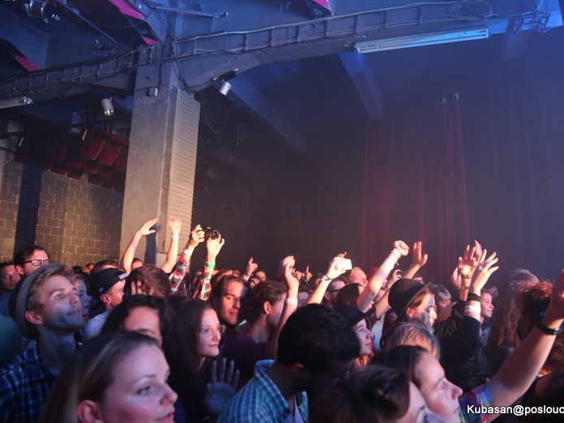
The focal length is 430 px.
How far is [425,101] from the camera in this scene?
8851 millimetres

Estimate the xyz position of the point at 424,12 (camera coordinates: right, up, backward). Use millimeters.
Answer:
(1626, 2273, -4856)

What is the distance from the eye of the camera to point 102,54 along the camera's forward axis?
6.56m

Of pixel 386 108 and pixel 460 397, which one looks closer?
pixel 460 397

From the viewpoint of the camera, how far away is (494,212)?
8.33 m

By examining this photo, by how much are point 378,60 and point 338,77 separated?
78 centimetres

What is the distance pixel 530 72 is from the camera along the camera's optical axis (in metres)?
7.92

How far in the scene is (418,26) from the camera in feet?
15.9

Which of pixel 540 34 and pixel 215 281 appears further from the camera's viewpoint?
pixel 540 34

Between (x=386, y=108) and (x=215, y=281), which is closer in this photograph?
(x=215, y=281)

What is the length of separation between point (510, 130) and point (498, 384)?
7669 millimetres

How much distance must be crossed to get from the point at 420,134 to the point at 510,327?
6239mm

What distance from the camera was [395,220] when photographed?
8934 mm

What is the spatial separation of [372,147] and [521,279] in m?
6.22

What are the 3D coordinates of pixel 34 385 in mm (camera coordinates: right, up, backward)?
(-1029, -723, -1803)

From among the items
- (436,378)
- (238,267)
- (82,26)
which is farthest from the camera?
(238,267)

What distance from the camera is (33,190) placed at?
1055cm

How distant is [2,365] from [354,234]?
349 inches

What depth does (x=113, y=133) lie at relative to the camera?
989cm

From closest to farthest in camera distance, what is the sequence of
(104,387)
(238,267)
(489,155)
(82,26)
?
(104,387), (82,26), (489,155), (238,267)

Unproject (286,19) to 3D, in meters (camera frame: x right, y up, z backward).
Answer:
(0.06, 2.45, -5.46)

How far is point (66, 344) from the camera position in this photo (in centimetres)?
211

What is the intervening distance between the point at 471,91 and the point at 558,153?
6.63 ft
